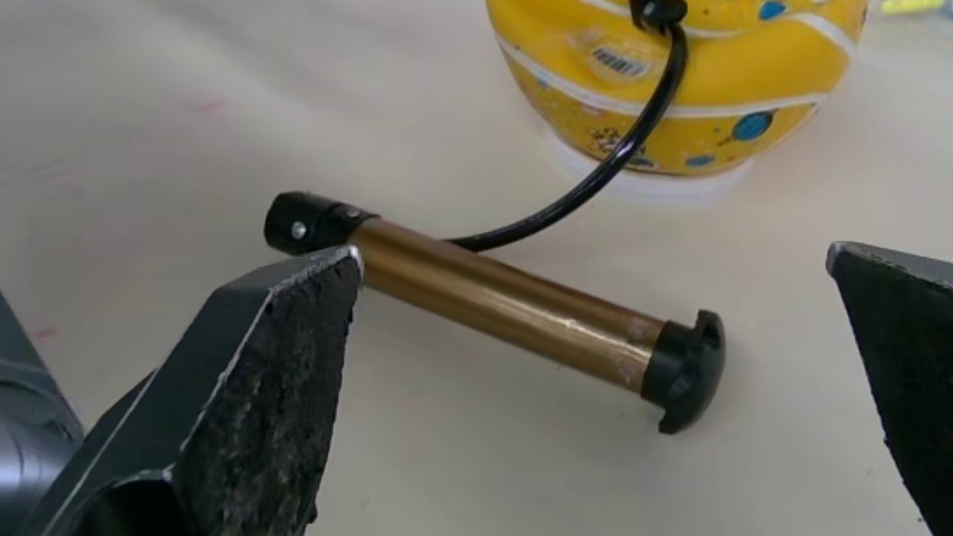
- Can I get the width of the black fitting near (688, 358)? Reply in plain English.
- The black fitting near (688, 358) is roughly 23 millimetres across.
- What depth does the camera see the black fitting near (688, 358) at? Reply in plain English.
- Relative to the camera, the black fitting near (688, 358) sits at a depth of 229 millimetres.
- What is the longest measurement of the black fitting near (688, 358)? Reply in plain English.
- The physical length of the black fitting near (688, 358) comes to roughly 45 millimetres.
